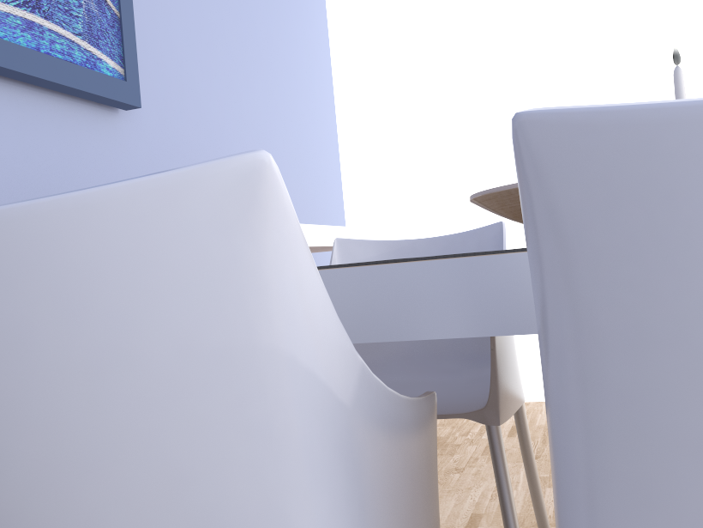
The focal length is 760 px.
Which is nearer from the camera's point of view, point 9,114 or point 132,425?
point 132,425

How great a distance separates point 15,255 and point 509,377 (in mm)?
1318

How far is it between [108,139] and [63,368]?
1.68 m

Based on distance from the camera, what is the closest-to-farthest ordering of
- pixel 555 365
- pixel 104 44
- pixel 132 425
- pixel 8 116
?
pixel 555 365
pixel 132 425
pixel 8 116
pixel 104 44

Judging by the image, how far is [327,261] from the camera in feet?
11.8

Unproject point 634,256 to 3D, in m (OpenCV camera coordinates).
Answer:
(0.13, 0.00, 0.36)

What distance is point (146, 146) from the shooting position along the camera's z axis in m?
2.17

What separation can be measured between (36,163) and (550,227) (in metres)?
1.59

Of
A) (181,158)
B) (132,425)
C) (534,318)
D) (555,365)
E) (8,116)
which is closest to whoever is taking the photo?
(555,365)

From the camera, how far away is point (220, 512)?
1.51ft

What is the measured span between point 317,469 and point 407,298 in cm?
22

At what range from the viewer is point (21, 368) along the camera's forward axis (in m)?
0.44

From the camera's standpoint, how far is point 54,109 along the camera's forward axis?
180 centimetres

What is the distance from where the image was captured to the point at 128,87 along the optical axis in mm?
1982

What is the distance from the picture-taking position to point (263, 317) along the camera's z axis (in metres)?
0.45

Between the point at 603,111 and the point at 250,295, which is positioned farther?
the point at 250,295

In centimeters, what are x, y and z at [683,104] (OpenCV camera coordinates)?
(14, -7, 33)

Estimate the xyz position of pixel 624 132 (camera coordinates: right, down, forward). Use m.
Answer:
(0.13, -0.06, 0.35)

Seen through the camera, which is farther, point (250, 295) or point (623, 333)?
point (250, 295)

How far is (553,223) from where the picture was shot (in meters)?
0.39

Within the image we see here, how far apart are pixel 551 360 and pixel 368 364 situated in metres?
1.51

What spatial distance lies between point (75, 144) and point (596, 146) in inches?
67.9

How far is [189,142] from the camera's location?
7.92 ft
